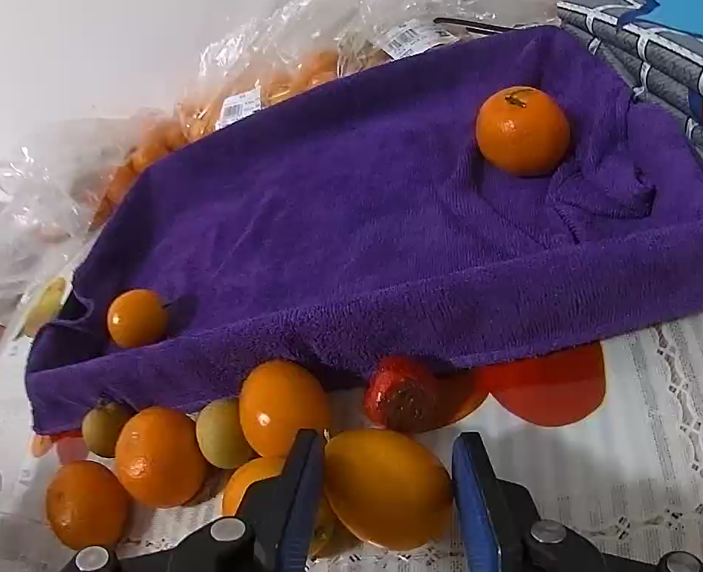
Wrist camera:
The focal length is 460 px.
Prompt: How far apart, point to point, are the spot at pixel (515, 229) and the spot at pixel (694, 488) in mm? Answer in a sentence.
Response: The spot at pixel (515, 229) and the spot at pixel (694, 488) sit about 115 millimetres from each other.

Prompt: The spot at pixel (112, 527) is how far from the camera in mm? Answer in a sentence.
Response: The distance from the camera to the spot at pixel (112, 527) is 150 millimetres.

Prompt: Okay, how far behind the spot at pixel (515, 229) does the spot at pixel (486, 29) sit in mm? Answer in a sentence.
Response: From the camera, the spot at pixel (486, 29) is more distant than the spot at pixel (515, 229) by 110 millimetres.

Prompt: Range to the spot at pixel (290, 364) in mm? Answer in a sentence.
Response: Measured from the camera, the spot at pixel (290, 364) is 150 millimetres away.

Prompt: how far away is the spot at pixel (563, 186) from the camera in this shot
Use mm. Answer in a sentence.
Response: Along the camera's viewing axis, the spot at pixel (563, 186) is 173 millimetres out.

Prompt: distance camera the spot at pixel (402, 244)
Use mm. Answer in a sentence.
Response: Looking through the camera, the spot at pixel (402, 244) is about 196 millimetres away.

